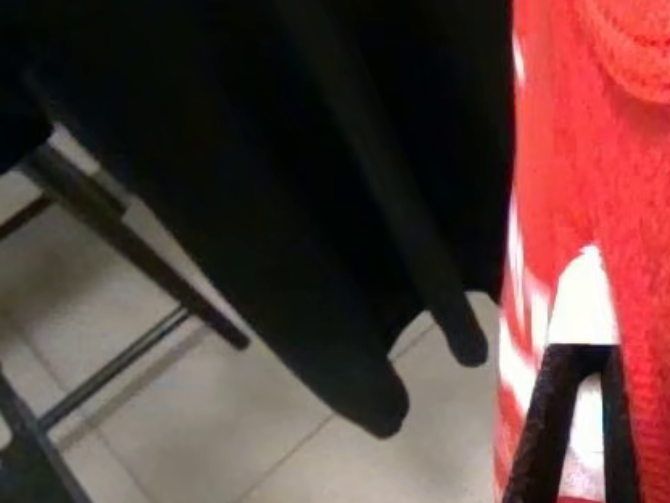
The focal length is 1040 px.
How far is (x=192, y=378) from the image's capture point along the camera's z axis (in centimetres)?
162.4

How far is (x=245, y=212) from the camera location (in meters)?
0.698

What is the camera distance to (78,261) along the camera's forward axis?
183.0cm

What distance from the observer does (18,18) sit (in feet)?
1.982

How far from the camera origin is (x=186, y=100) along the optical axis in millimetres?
642

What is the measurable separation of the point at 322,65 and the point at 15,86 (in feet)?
0.553

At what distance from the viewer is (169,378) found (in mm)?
1639

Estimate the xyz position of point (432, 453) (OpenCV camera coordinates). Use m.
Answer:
(0.134, 0.273, 1.403)

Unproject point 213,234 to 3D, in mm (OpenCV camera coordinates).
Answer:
(-73, -10, 708)

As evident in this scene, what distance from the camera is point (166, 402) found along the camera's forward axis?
1.618m

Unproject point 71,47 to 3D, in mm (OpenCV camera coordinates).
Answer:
(-136, -109, 616)

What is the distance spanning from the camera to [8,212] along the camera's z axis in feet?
6.112

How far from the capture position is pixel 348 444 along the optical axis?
146.4cm
